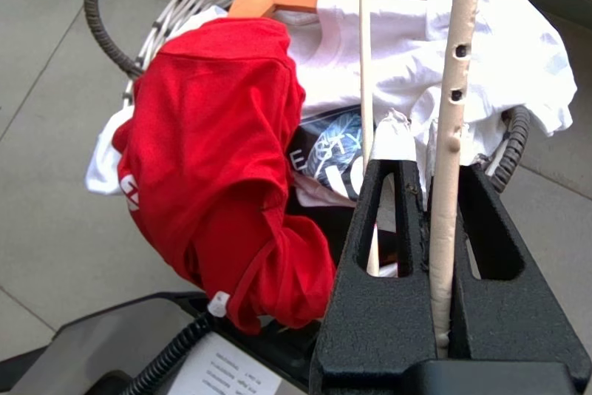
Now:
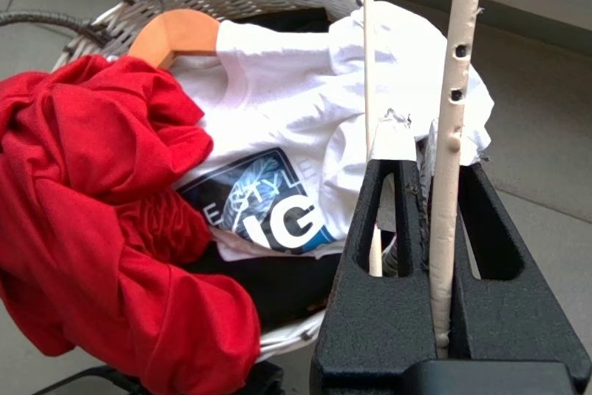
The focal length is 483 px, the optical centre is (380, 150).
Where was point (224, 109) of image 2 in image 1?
[314, 65]
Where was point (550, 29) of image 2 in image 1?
out of view
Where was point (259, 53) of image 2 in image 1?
[357, 13]
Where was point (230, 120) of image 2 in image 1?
[320, 75]
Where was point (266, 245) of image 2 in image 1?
[344, 194]
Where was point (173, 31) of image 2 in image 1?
out of view
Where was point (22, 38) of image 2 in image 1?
out of view
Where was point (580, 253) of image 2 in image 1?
out of view
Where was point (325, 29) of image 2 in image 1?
out of view
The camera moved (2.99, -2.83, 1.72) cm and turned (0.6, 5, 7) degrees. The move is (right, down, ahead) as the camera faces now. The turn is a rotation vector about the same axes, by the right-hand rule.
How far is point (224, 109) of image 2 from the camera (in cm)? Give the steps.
In image 1: (314, 65)
Lens distortion: small
Without the rotation = (314, 65) rotated by (-0.6, -5, -7) degrees = (261, 80)
Parallax in x = 261 − 224 = 37 px
Pixels from centre = 261 − 380 = -119 px
Depth = (focal length × move right − pixels from centre × move ahead) / parallax = (483 × 2.99 − (-119) × 1.72) / 37 = (1444.17 − (-204.68)) / 37 = 1648.85 / 37 = 44.6 cm
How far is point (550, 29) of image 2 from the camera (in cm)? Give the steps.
In image 1: out of view, so can't triangulate
Depth by eye ≈ 68.0 cm
